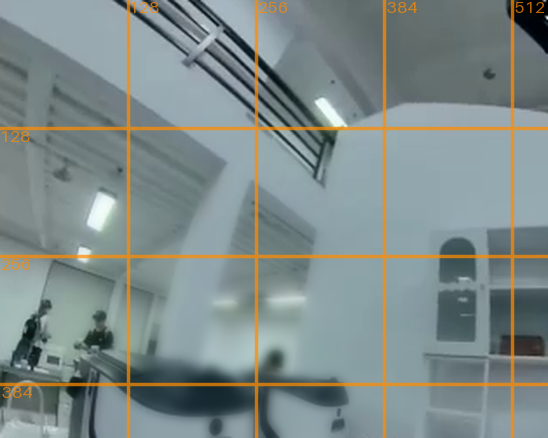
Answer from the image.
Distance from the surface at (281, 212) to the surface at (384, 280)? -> 1.07 m
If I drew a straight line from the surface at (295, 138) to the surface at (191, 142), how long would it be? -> 1.25 m
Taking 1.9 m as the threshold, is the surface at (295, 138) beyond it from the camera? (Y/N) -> Y
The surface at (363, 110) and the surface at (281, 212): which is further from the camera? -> the surface at (363, 110)
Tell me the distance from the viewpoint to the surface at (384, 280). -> 1.65 m
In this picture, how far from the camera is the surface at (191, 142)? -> 1.89 m
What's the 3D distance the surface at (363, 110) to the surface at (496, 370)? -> 4.07 m
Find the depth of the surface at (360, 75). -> 3.77 m
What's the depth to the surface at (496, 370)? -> 0.83 m
